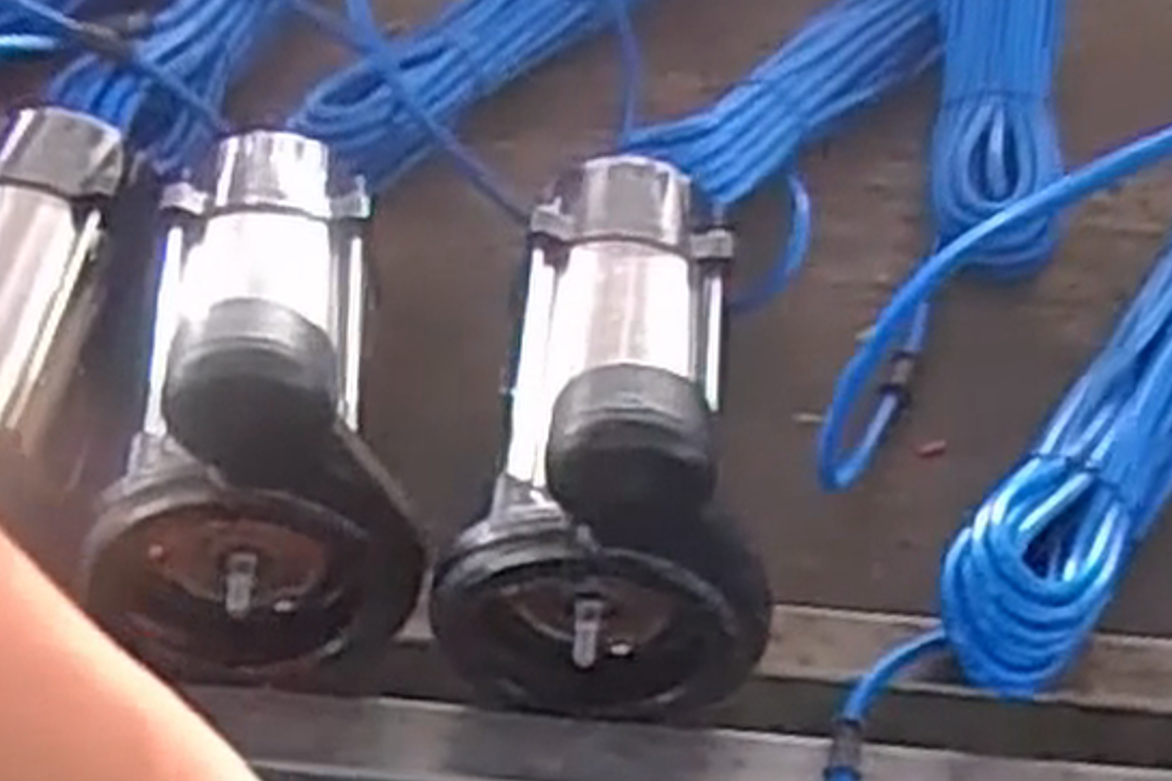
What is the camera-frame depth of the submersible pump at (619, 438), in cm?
67.7
